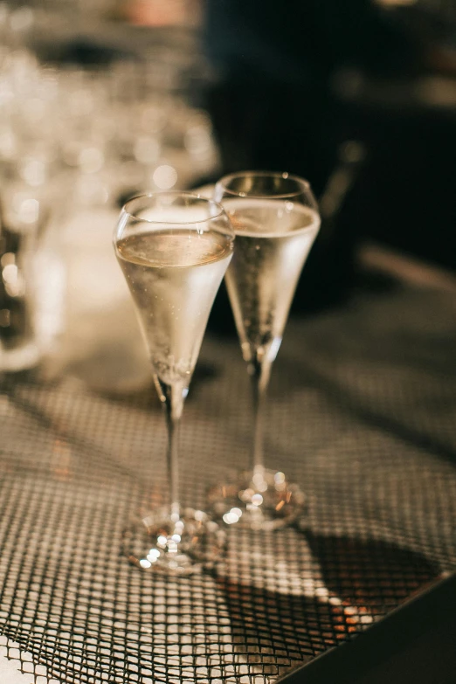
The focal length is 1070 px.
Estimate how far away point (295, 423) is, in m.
0.803
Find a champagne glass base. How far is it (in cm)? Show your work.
Position in the image: (174, 542)
Edges: (122, 542), (225, 540)
Size in the image = √((225 − 122)² + (542 − 540)²) = 103 px
Real size ≈ 6.4 cm
Depth = focal length × real size ÷ size in the image = 1070 × 6.4 ÷ 103 = 66.5 cm
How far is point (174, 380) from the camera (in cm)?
65.4
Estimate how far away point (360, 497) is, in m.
0.719
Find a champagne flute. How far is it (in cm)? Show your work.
Position in the image: (174, 334)
Edges: (174, 192), (174, 572)
Size in the image = 572 − 192 = 380 px
Real size ≈ 22.1 cm
Depth = focal length × real size ÷ size in the image = 1070 × 22.1 ÷ 380 = 62.2 cm
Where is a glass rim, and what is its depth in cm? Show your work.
Position in the image: (175, 195)
Edges: (122, 206), (224, 209)
Size in the image = √((224 − 122)² + (209 − 206)²) = 102 px
Real size ≈ 5.8 cm
Depth = focal length × real size ÷ size in the image = 1070 × 5.8 ÷ 102 = 60.8 cm
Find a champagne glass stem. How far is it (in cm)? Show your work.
Position in the image: (173, 435)
Edges: (171, 384), (176, 515)
Size in the image = √((176 − 171)² + (515 − 384)²) = 131 px
Real size ≈ 8.2 cm
Depth = focal length × real size ÷ size in the image = 1070 × 8.2 ÷ 131 = 67.0 cm
